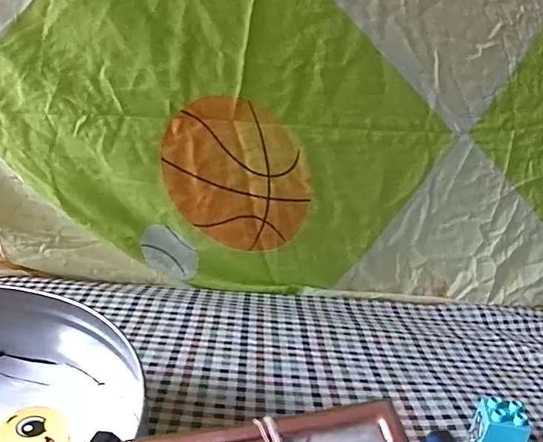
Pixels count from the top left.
(1) how far is the basketball-print sheet at (240, 71) from the blue brick at (497, 437) in real life
Give it in centimeters. Reply in plain English.
Solution: The basketball-print sheet at (240, 71) lies at a distance from the blue brick at (497, 437) of about 38.1 cm.
(2) For this image, is the camera closer to the blue brick at (497, 437) or not, when compared with the basketball-print sheet at (240, 71)? Write 1 for yes and 0 for no.
Solution: 1
(3) I'd like the distance from the camera to pixel (180, 400). Give it in centimeters. Reply in plain English.
Solution: Pixel (180, 400) lies at roughly 28.8 cm from the camera.
(4) From this vantage point, how far off is pixel (204, 40)? Give it in centimeters. Reply in plain English.
Solution: Relative to the camera, pixel (204, 40) sits at a depth of 41.8 cm.
